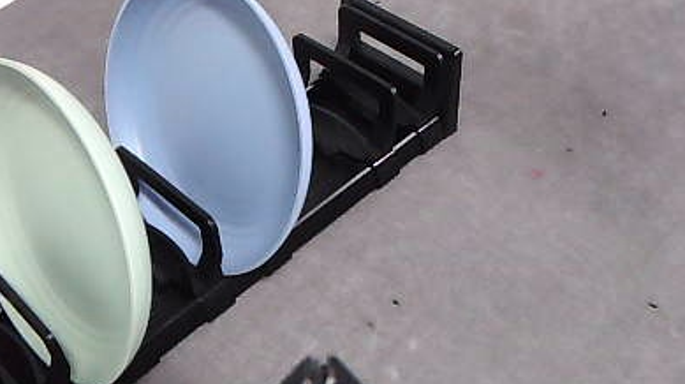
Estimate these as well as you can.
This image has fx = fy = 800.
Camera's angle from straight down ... 43 deg
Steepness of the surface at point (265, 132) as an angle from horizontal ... 66 deg
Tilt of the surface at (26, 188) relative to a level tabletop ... 65 deg
